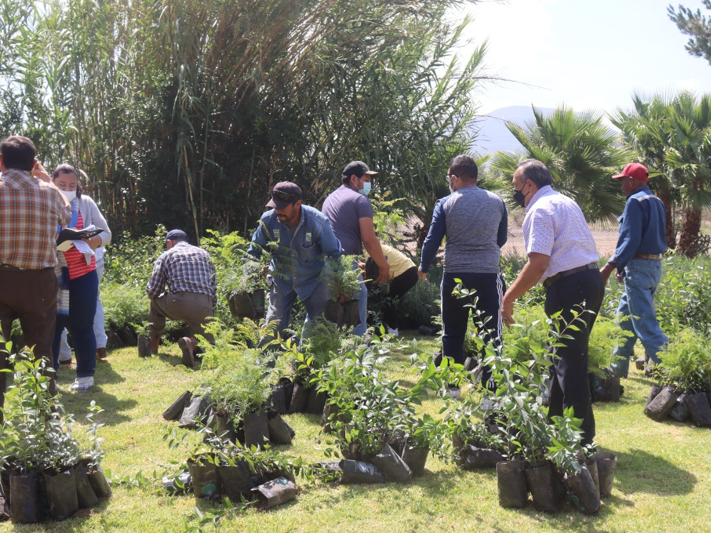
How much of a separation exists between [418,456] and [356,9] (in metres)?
7.32

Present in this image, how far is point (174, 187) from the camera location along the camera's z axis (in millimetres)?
9962

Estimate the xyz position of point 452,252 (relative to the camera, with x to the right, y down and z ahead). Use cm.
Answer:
(70, -10, 527)

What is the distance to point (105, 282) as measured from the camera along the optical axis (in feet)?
30.0

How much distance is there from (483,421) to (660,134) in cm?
1104

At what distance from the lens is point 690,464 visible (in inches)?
166

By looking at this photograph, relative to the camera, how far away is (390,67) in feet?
33.2

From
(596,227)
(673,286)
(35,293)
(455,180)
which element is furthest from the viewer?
(596,227)

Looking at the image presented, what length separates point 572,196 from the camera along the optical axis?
12.8m

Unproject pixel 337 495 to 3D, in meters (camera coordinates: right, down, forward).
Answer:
(-0.09, 1.16, 3.70)

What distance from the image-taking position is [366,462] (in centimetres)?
386

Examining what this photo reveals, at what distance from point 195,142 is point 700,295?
6474 mm

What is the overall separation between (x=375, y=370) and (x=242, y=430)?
97cm

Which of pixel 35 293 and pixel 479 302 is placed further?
pixel 479 302

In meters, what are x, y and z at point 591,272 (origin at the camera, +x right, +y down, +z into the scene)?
(1.28, 0.03, 3.93)

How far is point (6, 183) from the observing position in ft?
14.1

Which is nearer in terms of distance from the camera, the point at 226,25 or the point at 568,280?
the point at 568,280

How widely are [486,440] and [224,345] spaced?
1648mm

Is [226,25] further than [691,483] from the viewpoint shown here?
Yes

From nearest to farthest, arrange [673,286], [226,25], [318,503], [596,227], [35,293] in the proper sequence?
[318,503], [35,293], [673,286], [226,25], [596,227]

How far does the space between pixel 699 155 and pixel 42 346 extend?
1179cm

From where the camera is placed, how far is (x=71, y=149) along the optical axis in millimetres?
10064

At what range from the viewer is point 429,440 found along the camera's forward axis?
3801 millimetres
